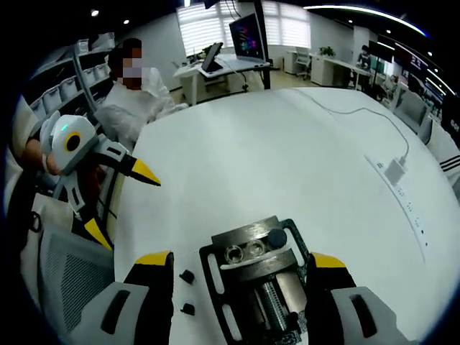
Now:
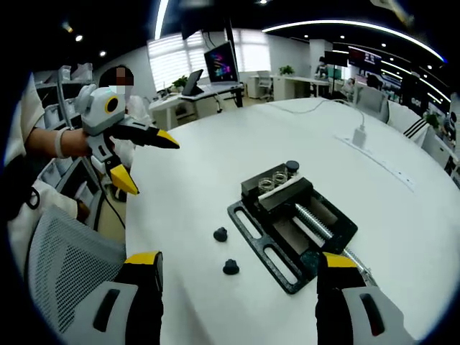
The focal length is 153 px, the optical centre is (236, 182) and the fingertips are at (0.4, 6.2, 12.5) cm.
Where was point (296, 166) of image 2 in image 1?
[281, 241]
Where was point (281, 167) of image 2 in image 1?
[269, 224]
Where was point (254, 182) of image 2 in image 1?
[224, 242]
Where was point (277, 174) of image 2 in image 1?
[255, 241]
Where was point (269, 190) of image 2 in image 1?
[236, 263]
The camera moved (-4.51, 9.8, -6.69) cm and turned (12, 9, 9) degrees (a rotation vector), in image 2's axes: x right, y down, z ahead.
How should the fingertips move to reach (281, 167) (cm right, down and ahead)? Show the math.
Match in image 1: (269, 224)
Lens distortion: small
Corrected for the turn = (269, 224) rotated by (-12, -9, -9) degrees = (255, 255)
Shift in y = 255 − 167 = 88 px
Pixels from centre = 255 − 182 = 73 px
Depth = (focal length × move down − pixels from centre × move ahead) ÷ shift = (153 × 9.8 − 73 × (-6.69)) ÷ 88 = (1499.4 − (-488.37)) ÷ 88 = 1987.77 ÷ 88 = 22.6 cm
Right of the camera ≈ 6.8 cm
Down from the camera ≈ -2.2 cm
Offset = (right, down, depth) − fingertips = (6.8, -2.2, 22.6) − (0.4, 6.2, 12.5) = (6.4, -8.4, 10.1) cm
If I closed now, would that point be between the fingertips? no
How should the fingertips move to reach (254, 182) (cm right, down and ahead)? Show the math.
Match in image 1: (224, 242)
Lens distortion: small
Corrected for the turn = (224, 242) rotated by (-12, -9, -9) degrees = (210, 288)
Shift in y = 288 − 182 = 106 px
Pixels from centre = 288 − 182 = 106 px
Depth = (focal length × move down − pixels from centre × move ahead) ÷ shift = (153 × 9.8 − 106 × (-6.69)) ÷ 106 = (1499.4 − (-709.14)) ÷ 106 = 2208.54 ÷ 106 = 20.8 cm
Right of the camera = (x − centre x) × depth ÷ focal length = (254 − 236) × 20.8 ÷ 153 = 2.4 cm
Down from the camera = (y − centre y) × depth ÷ focal length = (182 − 182) × 20.8 ÷ 153 = 0.0 cm
Offset = (right, down, depth) − fingertips = (2.4, 0.0, 20.8) − (0.4, 6.2, 12.5) = (2.0, -6.2, 8.3) cm
If I closed now, would that point be between the fingertips? no
